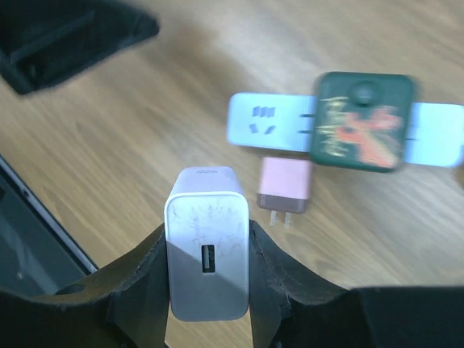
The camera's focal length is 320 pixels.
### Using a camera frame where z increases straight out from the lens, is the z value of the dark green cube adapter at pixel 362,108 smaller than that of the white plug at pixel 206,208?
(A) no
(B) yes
A

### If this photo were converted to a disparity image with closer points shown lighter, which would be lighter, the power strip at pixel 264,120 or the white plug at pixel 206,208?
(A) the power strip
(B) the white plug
B

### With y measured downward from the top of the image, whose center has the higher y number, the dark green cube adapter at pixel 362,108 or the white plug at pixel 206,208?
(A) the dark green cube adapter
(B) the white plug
B

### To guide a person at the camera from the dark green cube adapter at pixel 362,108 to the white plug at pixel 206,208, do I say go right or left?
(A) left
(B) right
A

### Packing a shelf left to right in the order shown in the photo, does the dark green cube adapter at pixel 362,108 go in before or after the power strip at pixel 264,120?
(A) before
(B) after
B

